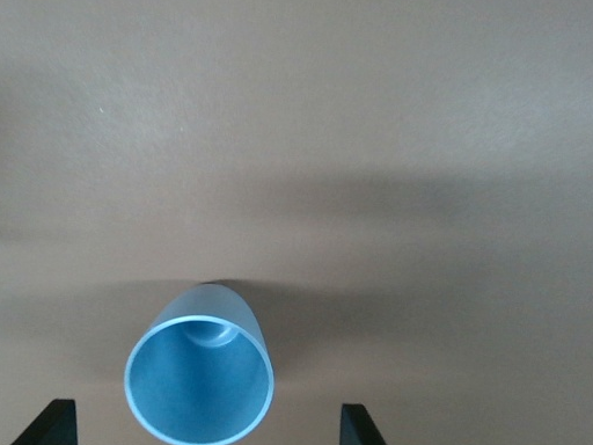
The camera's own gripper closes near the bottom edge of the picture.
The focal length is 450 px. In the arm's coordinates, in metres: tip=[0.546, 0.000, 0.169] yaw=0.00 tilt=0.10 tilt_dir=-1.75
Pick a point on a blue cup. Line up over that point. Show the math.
Blue cup: at (199, 381)
Spot straight below the gripper: (227, 299)
Offset right in the image ≈ -0.018 m
Offset up in the image ≈ -0.045 m
Image right, in the arm's axes = (cos(yaw), sin(yaw)) = (cos(0.00), sin(0.00)) = (1.000, 0.000)
Image up, in the arm's axes = (-sin(yaw), cos(yaw)) = (0.000, 1.000)
Move = offset right × image right + offset up × image up = -0.018 × (1.000, 0.000) + (-0.045) × (0.000, 1.000) = (-0.018, -0.045) m
Goal = tip + move = (0.546, 0.000) + (-0.018, -0.045) = (0.528, -0.045) m
Length of the move = √((-0.018)² + (-0.045)²) = 0.048 m
Already lined up (within 0.02 m)? 0.048 ≥ 0.02, so no
